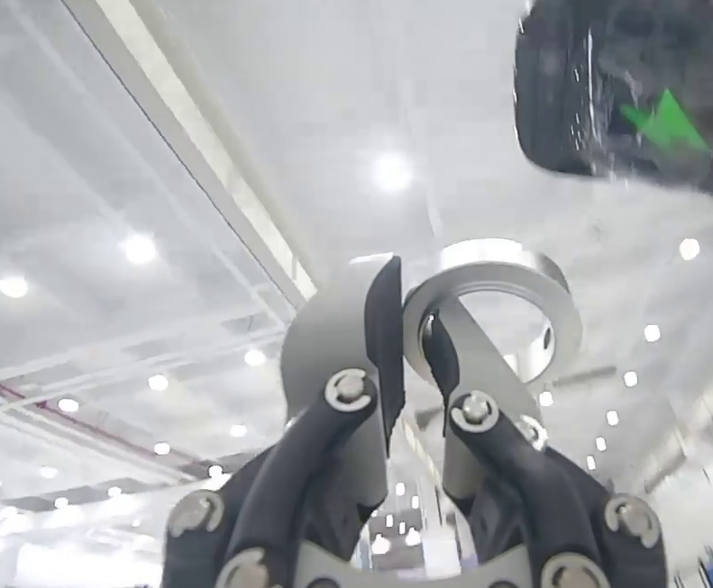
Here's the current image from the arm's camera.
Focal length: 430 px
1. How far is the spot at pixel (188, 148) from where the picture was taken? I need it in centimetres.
588.1 cm
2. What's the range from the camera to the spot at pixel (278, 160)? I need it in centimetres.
723.3 cm
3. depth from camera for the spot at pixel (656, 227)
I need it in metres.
7.581 m
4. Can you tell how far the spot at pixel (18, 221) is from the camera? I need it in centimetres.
807.5 cm
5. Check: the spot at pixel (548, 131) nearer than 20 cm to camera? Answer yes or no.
no
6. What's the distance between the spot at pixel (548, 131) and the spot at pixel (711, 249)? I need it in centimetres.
1037.0 cm
